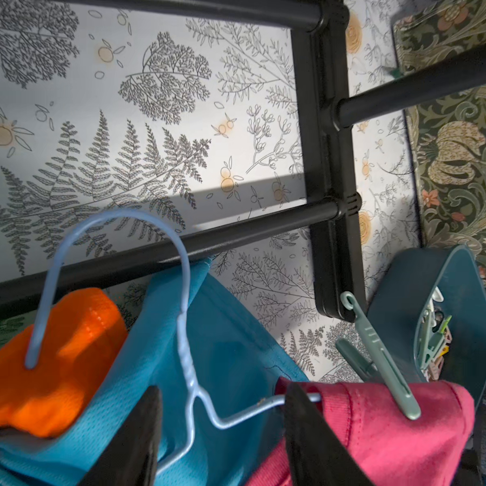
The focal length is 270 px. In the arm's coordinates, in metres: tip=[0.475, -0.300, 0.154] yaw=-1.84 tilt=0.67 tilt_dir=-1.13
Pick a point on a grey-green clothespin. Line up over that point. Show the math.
Grey-green clothespin: at (382, 361)
Spot straight below the gripper: (182, 357)
Error right in the image ≈ 0.131 m
Error up in the image ≈ -0.028 m
Image right, in the arm's axes = (cos(yaw), sin(yaw)) = (cos(-1.84), sin(-1.84)) = (-0.266, -0.964)
Image up, in the arm's axes = (-sin(yaw), cos(yaw)) = (0.964, -0.266)
Move = error right × image right + error up × image up = 0.131 × (-0.266, -0.964) + (-0.028) × (0.964, -0.266) = (-0.062, -0.119) m
Goal = tip + move = (0.475, -0.300) + (-0.062, -0.119) = (0.413, -0.419) m
Distance to move = √((-0.062)² + (-0.119)²) = 0.134 m
Lined up to begin with (within 0.02 m)? 0.134 ≥ 0.02, so no
